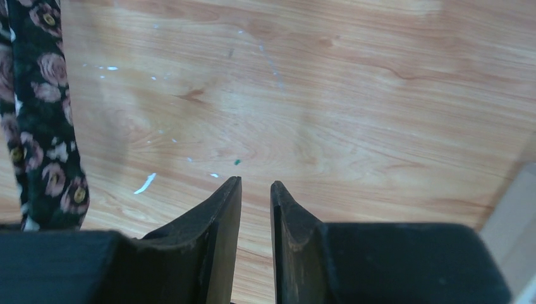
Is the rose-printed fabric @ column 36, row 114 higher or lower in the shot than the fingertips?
higher
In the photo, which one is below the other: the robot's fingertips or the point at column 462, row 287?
the point at column 462, row 287
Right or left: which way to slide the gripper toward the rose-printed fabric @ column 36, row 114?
left
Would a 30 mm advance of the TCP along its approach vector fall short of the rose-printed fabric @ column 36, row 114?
yes
